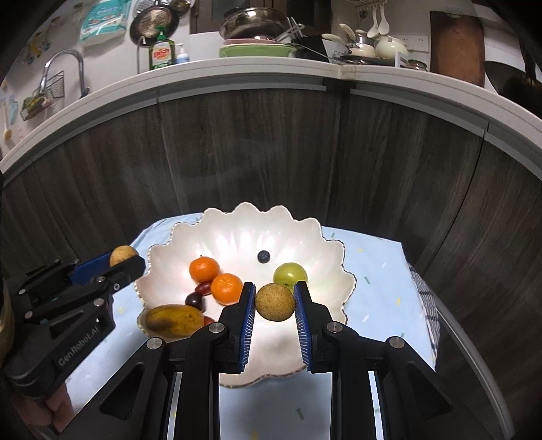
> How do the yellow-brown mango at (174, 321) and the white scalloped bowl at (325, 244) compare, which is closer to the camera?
the yellow-brown mango
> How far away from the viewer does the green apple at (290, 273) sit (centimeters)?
26.6 centimeters
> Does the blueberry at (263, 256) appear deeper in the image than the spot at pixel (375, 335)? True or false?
true
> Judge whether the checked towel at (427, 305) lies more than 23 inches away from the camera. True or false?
false
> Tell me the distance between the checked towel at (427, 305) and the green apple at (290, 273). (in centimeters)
24.3 centimeters
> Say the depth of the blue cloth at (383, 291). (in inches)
11.4 inches
